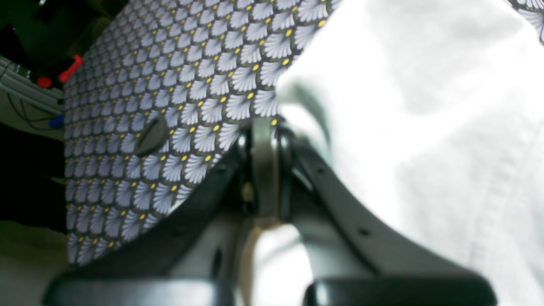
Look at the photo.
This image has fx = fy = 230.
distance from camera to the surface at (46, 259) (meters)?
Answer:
The estimated depth of the surface at (46, 259) from the camera is 1.162m.
